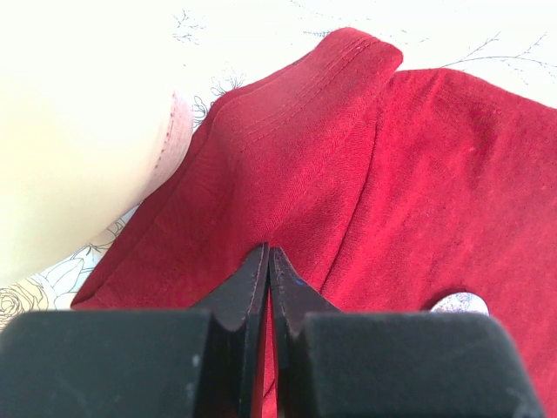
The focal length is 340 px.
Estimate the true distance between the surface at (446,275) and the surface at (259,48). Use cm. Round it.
about 16 cm
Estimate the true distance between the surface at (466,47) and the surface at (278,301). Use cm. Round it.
about 17 cm
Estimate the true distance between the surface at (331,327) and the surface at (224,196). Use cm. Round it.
about 13 cm
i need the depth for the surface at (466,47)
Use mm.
about 174 mm
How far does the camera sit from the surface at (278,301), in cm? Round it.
about 9 cm
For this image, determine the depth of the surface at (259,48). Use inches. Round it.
about 6 in
